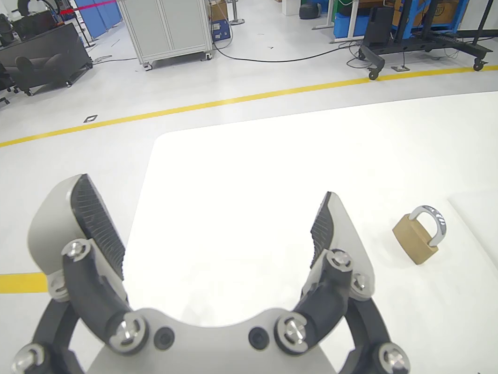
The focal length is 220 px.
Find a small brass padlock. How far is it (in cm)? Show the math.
Location: (414, 239)
Edges: (409, 213), (436, 252)
Apparent size = sqrt((436 - 409)^2 + (252 - 213)^2) = 47 px
Actual size: about 4.4 cm
Distance from the camera = focal length * actual size / apparent size = 220 * 4.4 / 47 = 20.6 cm
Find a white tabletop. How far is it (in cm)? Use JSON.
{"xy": [253, 170], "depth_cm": 36.1}
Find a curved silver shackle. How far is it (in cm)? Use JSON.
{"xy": [436, 216], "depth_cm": 19.6}
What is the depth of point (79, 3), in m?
4.66
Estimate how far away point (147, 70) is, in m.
2.86
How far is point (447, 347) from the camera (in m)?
0.18
